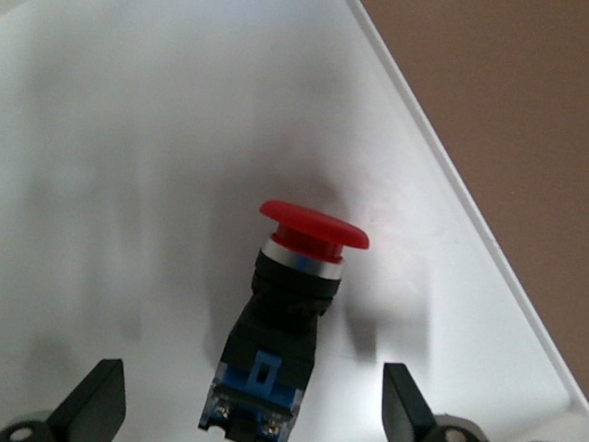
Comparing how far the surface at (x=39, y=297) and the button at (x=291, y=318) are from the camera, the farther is the surface at (x=39, y=297).
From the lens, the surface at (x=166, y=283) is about 174 mm away.
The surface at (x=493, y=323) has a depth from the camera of 171 mm.
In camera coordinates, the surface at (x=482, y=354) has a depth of 171 mm.
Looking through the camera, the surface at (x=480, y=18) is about 302 mm away.
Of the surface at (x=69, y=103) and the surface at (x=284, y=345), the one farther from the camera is the surface at (x=69, y=103).
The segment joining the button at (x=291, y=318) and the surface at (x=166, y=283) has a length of 59 mm.
